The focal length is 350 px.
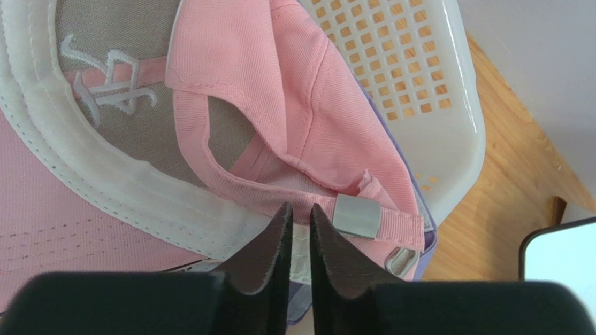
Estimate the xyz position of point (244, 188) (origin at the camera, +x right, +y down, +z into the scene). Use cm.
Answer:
(-2.1, 0.8, 13.9)

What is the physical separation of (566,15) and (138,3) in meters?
0.41

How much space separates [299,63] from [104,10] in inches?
4.07

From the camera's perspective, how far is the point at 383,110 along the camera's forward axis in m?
0.28

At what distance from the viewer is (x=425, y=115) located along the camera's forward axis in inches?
10.14

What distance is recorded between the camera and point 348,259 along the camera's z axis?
8.9 centimetres

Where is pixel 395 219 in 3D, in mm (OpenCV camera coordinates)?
(40, 22, 144)

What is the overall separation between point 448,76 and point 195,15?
172 millimetres

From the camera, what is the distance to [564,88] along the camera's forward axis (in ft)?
1.49

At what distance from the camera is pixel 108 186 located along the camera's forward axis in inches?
5.10

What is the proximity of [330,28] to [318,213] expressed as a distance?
19.2 centimetres

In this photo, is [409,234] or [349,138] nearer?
[409,234]

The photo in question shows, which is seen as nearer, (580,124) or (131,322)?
(131,322)

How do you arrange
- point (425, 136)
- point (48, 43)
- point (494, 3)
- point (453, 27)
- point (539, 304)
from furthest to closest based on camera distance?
point (494, 3), point (425, 136), point (453, 27), point (48, 43), point (539, 304)

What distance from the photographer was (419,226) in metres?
0.15

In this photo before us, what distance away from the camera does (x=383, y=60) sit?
0.852ft

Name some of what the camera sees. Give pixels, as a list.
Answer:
- lavender cap (433, 240)
- light pink cap (277, 76)

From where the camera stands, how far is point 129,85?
0.606 feet
